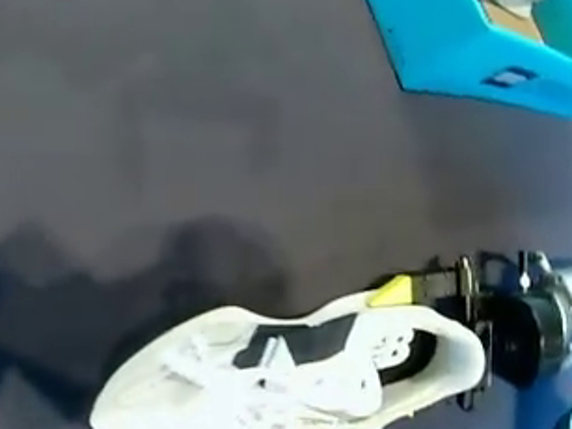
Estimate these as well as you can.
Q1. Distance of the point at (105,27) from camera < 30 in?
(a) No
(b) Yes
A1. (b)

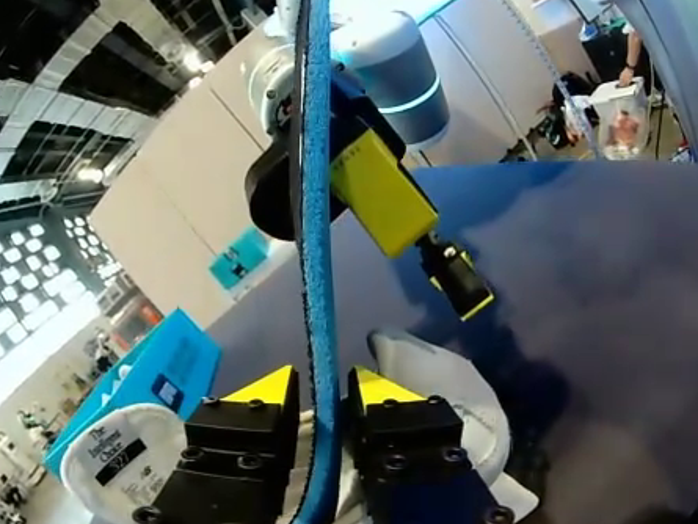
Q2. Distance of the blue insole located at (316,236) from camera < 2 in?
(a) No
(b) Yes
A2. (a)

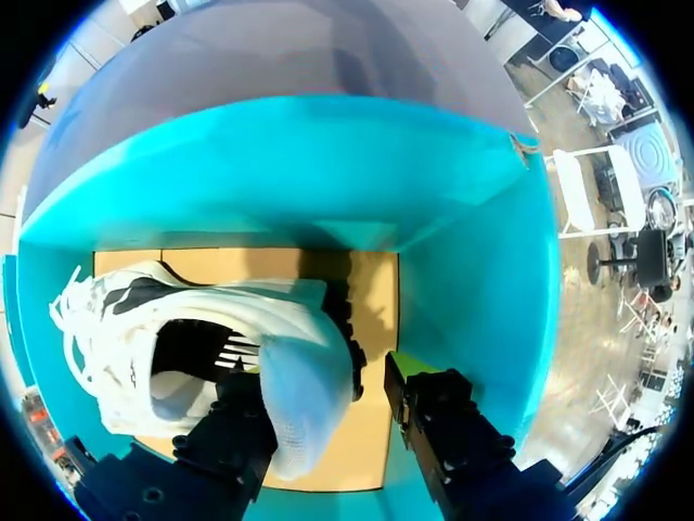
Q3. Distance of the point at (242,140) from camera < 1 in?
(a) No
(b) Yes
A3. (a)

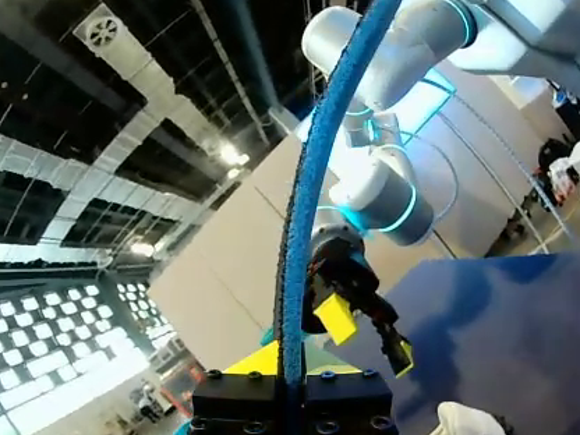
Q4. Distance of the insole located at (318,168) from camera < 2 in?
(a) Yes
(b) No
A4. (b)

